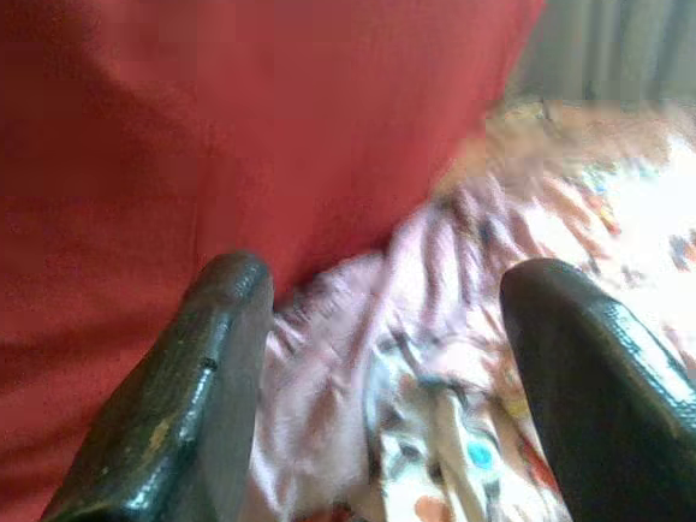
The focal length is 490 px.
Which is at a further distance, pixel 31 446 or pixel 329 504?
pixel 329 504

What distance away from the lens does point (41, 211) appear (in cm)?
18.5

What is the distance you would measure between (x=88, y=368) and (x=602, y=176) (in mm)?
992

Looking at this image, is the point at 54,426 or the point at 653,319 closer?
the point at 54,426

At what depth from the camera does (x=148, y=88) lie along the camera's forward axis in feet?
0.633

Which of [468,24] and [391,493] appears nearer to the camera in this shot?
[391,493]

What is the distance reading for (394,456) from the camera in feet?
1.327

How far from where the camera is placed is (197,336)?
69mm

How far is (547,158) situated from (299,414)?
0.839 m

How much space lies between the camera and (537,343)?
3.43 inches

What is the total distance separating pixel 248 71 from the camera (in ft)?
0.801

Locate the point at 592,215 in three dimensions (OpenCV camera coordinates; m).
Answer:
(0.421, -0.078, 0.830)

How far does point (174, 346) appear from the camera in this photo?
6.8cm

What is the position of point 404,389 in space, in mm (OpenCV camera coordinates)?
(51, 117, 445)

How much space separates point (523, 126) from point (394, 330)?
89.4cm

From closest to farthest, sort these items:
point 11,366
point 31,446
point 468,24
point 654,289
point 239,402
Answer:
point 239,402 → point 11,366 → point 31,446 → point 468,24 → point 654,289

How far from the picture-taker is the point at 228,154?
26.2 cm

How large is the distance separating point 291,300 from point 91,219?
33.3 centimetres

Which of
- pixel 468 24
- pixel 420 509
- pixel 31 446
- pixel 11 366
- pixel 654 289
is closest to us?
pixel 11 366

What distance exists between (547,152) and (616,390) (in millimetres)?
1092

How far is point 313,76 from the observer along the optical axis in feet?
0.983

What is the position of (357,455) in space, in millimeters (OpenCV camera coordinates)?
(7, 162, 406)

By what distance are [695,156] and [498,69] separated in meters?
0.604
